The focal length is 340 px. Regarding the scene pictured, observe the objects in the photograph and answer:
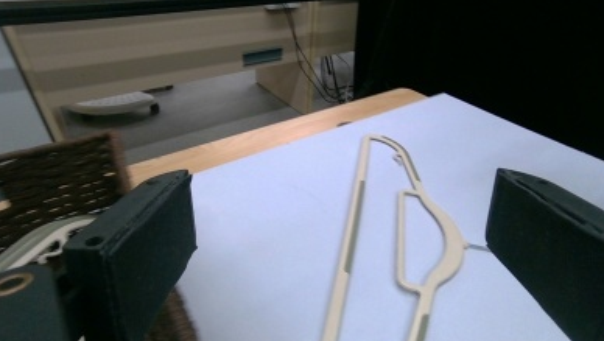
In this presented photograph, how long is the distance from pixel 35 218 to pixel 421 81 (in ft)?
4.501

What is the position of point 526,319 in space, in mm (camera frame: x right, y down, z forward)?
(201, 134, 299)

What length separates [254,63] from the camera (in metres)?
1.585

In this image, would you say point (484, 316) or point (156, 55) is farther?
point (156, 55)

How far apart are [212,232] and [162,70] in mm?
1215

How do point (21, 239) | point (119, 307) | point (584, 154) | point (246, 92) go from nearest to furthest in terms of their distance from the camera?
point (119, 307) → point (21, 239) → point (584, 154) → point (246, 92)

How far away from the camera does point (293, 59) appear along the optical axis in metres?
1.697

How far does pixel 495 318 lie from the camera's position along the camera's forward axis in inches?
11.82

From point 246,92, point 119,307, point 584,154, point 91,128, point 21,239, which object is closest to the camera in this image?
point 119,307

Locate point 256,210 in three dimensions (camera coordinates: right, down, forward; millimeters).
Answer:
(-54, 48, 403)

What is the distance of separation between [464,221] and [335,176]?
0.169 m

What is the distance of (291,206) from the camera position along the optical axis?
1.351ft

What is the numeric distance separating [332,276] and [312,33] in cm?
152.9

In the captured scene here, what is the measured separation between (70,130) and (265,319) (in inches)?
71.90

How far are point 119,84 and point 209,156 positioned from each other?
3.377 feet

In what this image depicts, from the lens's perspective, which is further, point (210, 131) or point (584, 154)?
point (210, 131)

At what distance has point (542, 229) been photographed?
75mm

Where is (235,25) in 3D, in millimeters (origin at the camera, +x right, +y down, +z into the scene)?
(-284, -622, 1438)

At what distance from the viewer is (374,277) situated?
33.1 cm

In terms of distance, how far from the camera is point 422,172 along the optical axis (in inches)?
18.84

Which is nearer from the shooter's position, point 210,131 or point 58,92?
point 58,92

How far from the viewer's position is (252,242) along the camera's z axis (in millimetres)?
363

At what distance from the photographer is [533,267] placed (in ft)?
0.260
